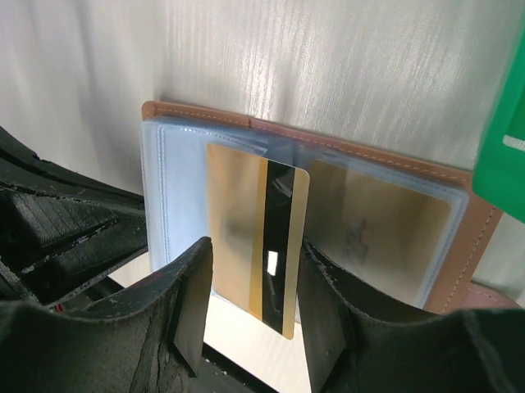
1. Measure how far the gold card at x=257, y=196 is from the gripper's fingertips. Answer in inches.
1.1
